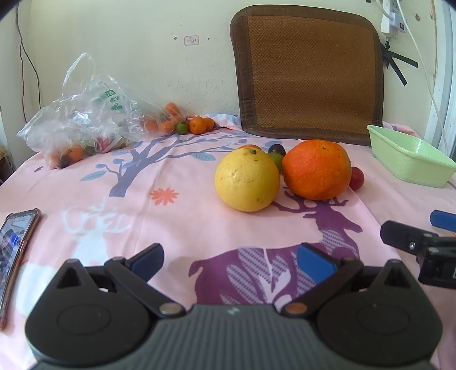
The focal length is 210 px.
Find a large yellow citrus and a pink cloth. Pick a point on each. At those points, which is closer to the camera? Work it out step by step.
Large yellow citrus: pixel (247, 178), depth: about 18.3 cm
Pink cloth: pixel (119, 202), depth: about 21.8 cm
Comparison: 18.3 < 21.8
Closer to the camera: large yellow citrus
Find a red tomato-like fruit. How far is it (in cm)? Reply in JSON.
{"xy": [356, 180], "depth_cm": 23.1}
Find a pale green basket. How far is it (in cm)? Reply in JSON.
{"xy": [412, 159], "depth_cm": 23.4}
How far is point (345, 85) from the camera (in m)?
0.416
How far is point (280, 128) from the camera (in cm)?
43.6
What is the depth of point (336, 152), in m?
0.189
